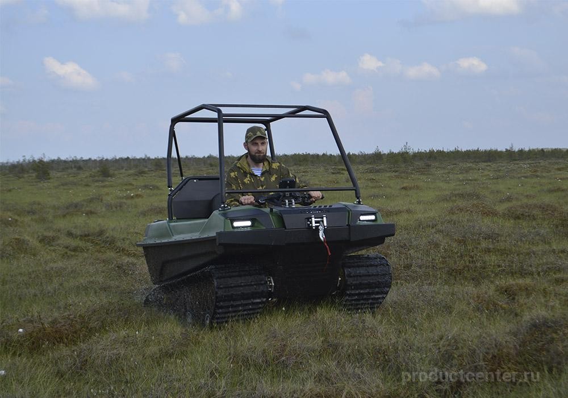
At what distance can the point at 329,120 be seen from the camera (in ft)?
19.8

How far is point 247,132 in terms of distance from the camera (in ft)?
20.7

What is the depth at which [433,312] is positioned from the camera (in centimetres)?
546

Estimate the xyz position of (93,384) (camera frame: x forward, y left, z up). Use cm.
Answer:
(407, 123, -119)

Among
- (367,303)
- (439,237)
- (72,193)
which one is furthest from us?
(72,193)

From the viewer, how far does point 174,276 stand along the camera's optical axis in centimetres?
612

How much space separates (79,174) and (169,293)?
31814mm

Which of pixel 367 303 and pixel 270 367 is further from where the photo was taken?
pixel 367 303

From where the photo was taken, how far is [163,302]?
6.61 metres

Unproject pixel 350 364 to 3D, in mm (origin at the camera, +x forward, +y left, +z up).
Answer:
(4109, -431, -1074)

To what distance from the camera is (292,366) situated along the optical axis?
4.17m

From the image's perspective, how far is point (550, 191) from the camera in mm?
16047

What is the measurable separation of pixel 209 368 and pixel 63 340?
155 centimetres

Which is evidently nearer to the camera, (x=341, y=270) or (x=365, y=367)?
(x=365, y=367)

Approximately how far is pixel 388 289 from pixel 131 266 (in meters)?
4.42

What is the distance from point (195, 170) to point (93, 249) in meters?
20.1

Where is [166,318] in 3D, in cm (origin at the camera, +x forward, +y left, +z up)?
(582, 109, -110)

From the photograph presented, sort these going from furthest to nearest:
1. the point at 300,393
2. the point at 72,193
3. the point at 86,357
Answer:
the point at 72,193 > the point at 86,357 > the point at 300,393

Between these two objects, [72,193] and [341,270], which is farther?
[72,193]

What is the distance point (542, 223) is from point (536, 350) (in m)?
6.70

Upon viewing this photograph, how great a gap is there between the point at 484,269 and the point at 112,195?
52.0ft

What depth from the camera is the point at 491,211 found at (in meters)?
11.6

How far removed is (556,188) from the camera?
53.7 feet
